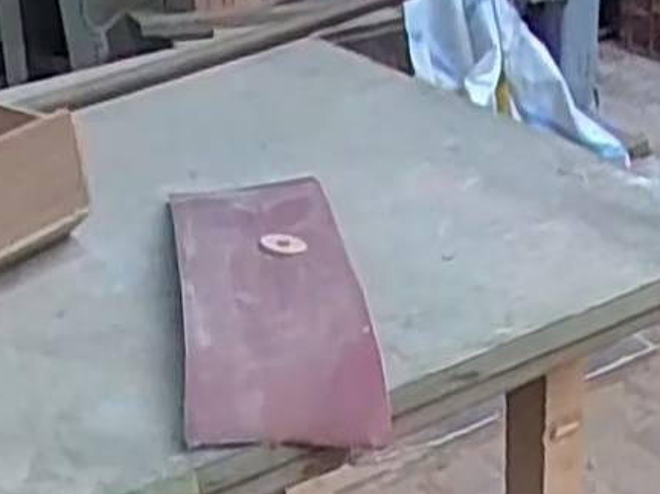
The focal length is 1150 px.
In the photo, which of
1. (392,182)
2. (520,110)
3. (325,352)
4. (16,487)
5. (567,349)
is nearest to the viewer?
(16,487)

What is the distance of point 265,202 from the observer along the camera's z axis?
72.2 cm

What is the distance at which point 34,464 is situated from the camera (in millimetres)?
527

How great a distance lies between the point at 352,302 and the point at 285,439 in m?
0.10

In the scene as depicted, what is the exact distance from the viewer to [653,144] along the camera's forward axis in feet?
7.66

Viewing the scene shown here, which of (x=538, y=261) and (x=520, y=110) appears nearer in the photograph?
(x=538, y=261)

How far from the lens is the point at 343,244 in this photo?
0.68 metres

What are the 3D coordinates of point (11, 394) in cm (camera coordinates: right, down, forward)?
(-16.5, 7.6, 58.3)

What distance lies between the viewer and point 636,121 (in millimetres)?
2420

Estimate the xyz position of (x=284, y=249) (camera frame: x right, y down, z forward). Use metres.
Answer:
(-0.026, 0.001, 0.655)

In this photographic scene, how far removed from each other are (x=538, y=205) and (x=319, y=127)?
8.45 inches

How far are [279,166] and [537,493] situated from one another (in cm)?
29.6

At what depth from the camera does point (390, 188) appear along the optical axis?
76.2cm

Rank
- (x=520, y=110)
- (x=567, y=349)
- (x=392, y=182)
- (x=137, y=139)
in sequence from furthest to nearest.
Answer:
(x=520, y=110), (x=137, y=139), (x=392, y=182), (x=567, y=349)

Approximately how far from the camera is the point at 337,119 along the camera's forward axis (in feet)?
2.88

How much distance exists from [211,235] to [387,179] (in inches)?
6.40

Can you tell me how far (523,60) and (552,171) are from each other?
4.656 ft

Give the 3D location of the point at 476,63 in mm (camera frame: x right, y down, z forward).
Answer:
(259, -324, 2077)

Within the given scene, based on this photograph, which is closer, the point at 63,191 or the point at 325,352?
the point at 325,352

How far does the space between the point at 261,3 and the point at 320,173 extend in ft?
4.27

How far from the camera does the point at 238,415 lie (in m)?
0.53

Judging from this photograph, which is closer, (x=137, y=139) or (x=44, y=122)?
(x=44, y=122)

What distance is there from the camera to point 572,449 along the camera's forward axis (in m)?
0.81
